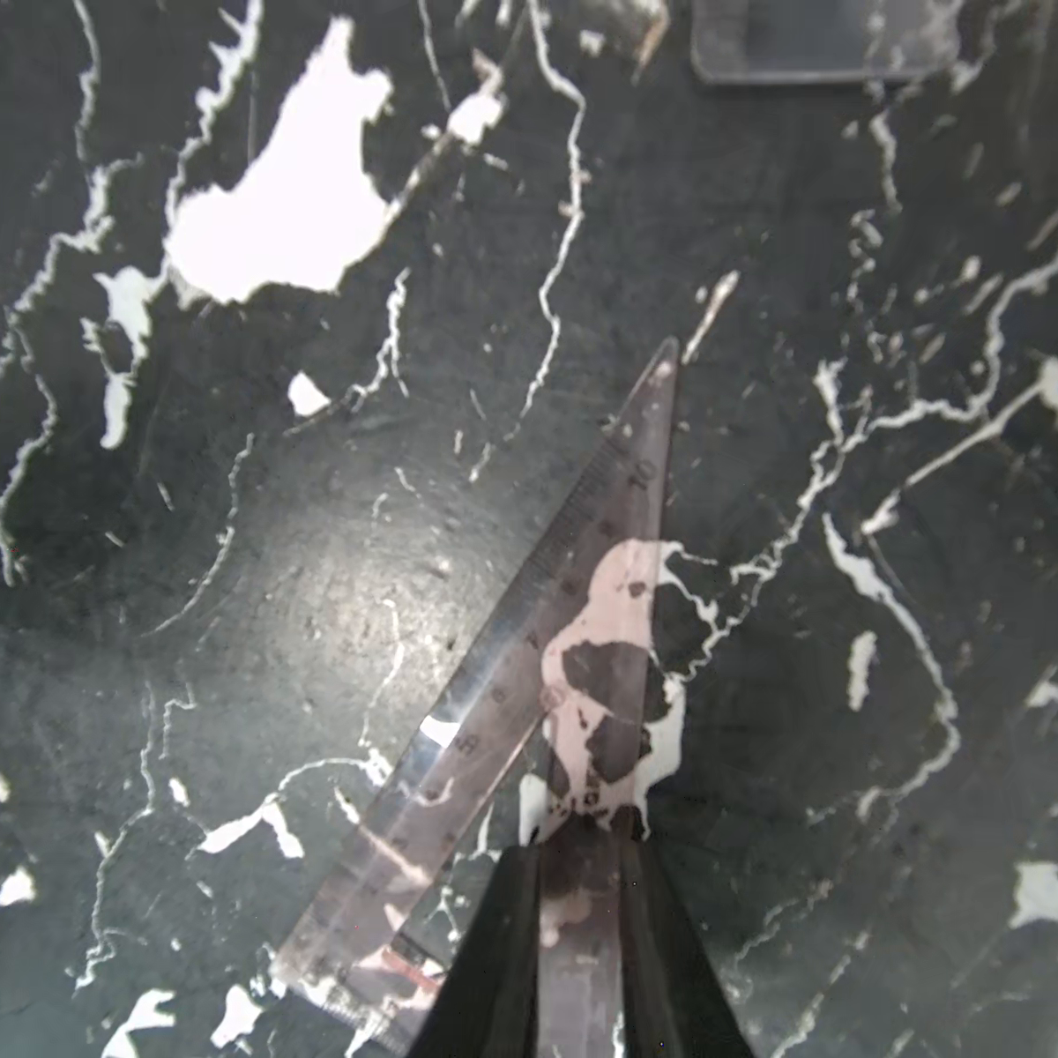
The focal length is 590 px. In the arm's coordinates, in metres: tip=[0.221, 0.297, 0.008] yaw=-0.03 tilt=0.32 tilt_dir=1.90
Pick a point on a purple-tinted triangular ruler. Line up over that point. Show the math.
Purple-tinted triangular ruler: pixel (586, 567)
Spot straight below the gripper: (589, 862)
Error right in the image ≈ 0.000 m
Error up in the image ≈ 0.047 m
Image right, in the arm's axes = (cos(yaw), sin(yaw)) = (cos(-0.03), sin(-0.03)) = (1.000, -0.030)
Image up, in the arm's axes = (-sin(yaw), cos(yaw)) = (0.030, 1.000)
Move = error right * image right + error up * image up = 0.000 * (1.000, -0.030) + 0.047 * (0.030, 1.000) = (0.001, 0.047) m
New position = tip + move = (0.221, 0.297) + (0.001, 0.047) = (0.222, 0.344) m
Distance to move = sqrt(0.001^2 + 0.047^2) = 0.047 m
Lined up to begin with (within 0.02 m)? 0.047 >= 0.02, so no
